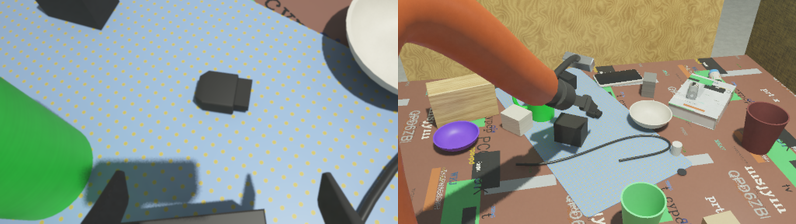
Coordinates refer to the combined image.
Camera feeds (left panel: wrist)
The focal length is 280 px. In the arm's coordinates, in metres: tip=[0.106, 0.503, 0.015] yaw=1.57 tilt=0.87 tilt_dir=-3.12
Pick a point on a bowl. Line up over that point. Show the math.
Bowl: pixel (397, 35)
Spot straight below the gripper: (224, 205)
Error right in the picture: about 0.139 m
Error up in the picture: about 0.129 m
Picture right, in the arm's axes = (cos(yaw), sin(yaw)) = (cos(1.57), sin(1.57)) = (0.001, 1.000)
Picture up, in the arm's axes = (-sin(yaw), cos(yaw)) = (-1.000, 0.001)
Move = error right * picture right + error up * picture up = 0.139 * (0.001, 1.000) + 0.129 * (-1.000, 0.001) = (-0.129, 0.139) m
Target = tip + move = (0.106, 0.503) + (-0.129, 0.139) = (-0.023, 0.642) m
Distance to move = sqrt((-0.129)^2 + 0.139^2) = 0.190 m
Lined up before moving (within 0.02 m)? 0.190 >= 0.02, so no
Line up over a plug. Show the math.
Plug: pixel (223, 92)
Spot straight below the gripper: (224, 205)
Error right in the picture: about -0.001 m
Error up in the picture: about 0.073 m
Picture right, in the arm's axes = (cos(yaw), sin(yaw)) = (cos(1.57), sin(1.57)) = (0.001, 1.000)
Picture up, in the arm's axes = (-sin(yaw), cos(yaw)) = (-1.000, 0.001)
Move = error right * picture right + error up * picture up = -0.001 * (0.001, 1.000) + 0.073 * (-1.000, 0.001) = (-0.073, -0.001) m
Target = tip + move = (0.106, 0.503) + (-0.073, -0.001) = (0.033, 0.502) m
Distance to move = sqrt((-0.073)^2 + (-0.001)^2) = 0.073 m
Lined up before moving (within 0.02 m)? 0.073 >= 0.02, so no
